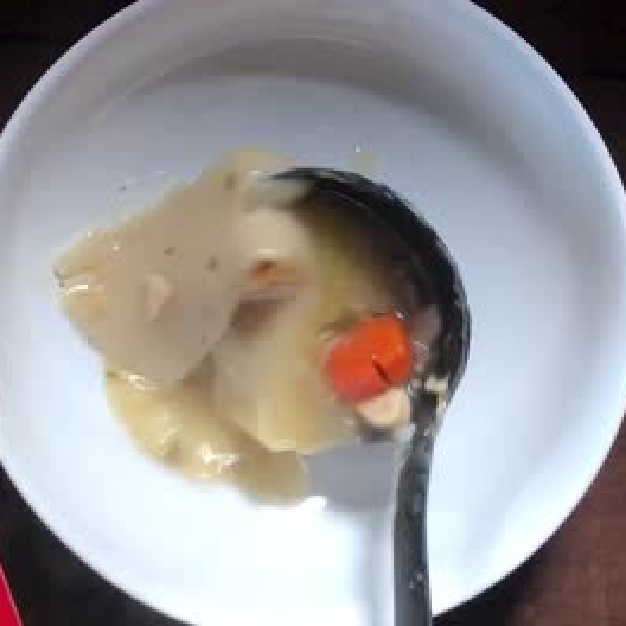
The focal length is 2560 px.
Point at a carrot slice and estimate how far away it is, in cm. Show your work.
Location: (371, 359)
Endpoints: (335, 387), (406, 330)
Size in the image = √((406 - 335)² + (387 - 330)²) = 91 px
Physical size ≈ 2.5 cm
Depth = focal length × physical size / size in the image = 2560 × 2.5 / 91 = 70.3 cm
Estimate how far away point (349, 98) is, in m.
0.712
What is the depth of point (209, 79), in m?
0.705
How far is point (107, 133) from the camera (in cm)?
70.3
